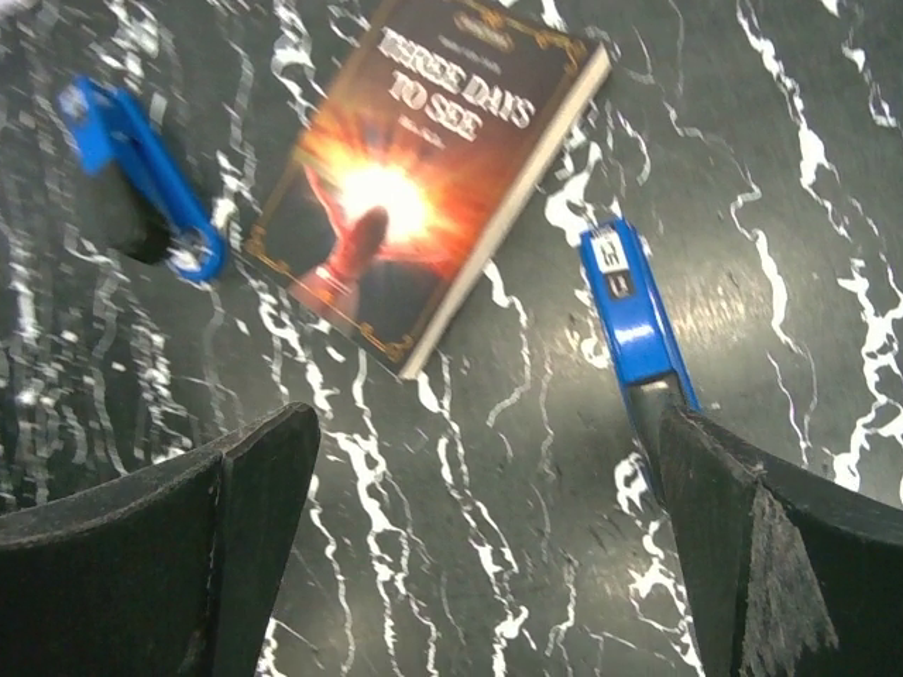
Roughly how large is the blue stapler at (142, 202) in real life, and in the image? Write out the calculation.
Physical size ≈ 14.4 cm
Edges: (69, 86), (191, 280)
Apparent size = sqrt((191 - 69)^2 + (280 - 86)^2) = 229 px
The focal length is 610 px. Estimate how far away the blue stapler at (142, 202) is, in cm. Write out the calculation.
Distance = focal length * physical size / apparent size = 610 * 14.4 / 229 = 38.4 cm
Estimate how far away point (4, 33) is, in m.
0.451
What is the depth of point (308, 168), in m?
0.372
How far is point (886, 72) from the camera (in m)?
0.303
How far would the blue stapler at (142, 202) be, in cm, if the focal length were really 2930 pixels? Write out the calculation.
Distance = focal length * physical size / apparent size = 2930 * 14.4 / 229 = 184.2 cm
